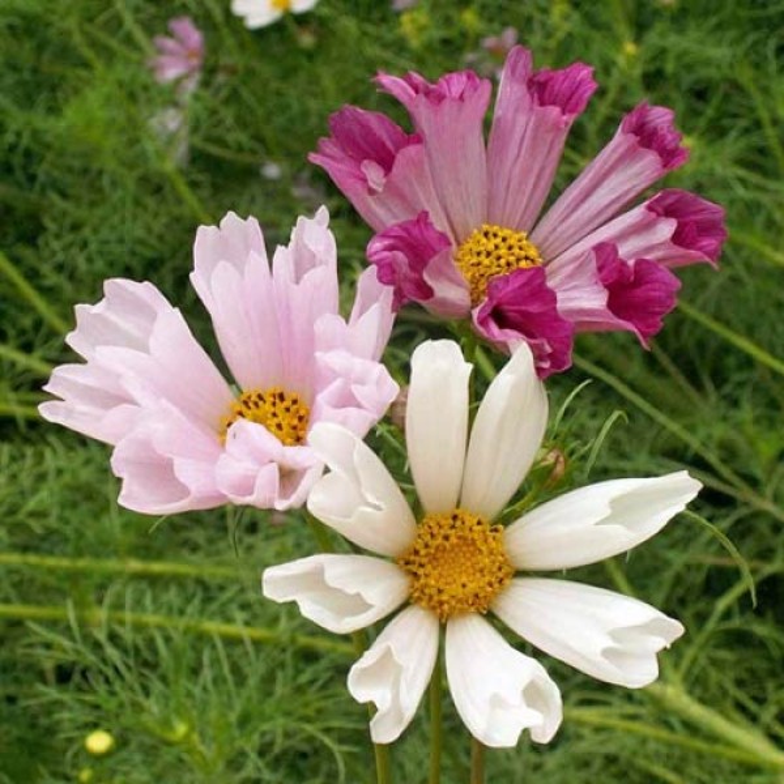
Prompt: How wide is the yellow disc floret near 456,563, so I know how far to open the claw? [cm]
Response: approximately 1.8 centimetres

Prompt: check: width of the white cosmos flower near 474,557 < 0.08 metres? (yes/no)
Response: yes

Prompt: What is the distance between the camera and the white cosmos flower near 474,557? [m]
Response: approximately 0.319 metres

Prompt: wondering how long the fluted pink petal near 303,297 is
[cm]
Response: approximately 2.9 centimetres

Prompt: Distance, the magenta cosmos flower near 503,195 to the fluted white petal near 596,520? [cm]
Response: approximately 6.8 centimetres

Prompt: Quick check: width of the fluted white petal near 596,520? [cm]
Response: approximately 1.1 centimetres

